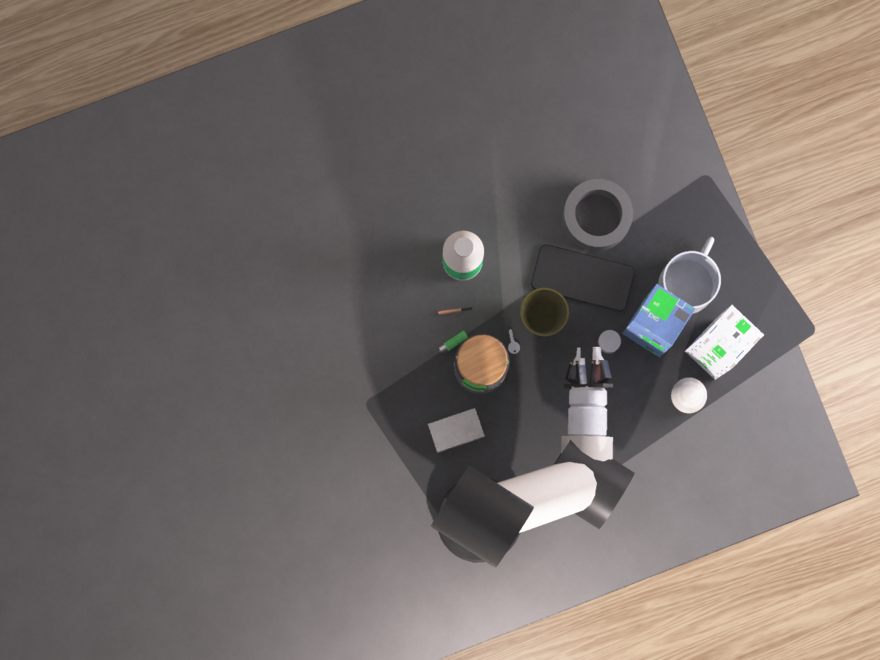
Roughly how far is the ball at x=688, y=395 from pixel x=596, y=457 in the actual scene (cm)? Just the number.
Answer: 21
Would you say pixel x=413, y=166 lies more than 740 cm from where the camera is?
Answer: no
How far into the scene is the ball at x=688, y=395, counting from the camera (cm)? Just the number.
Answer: 352
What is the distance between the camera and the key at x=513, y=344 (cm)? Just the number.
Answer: 358
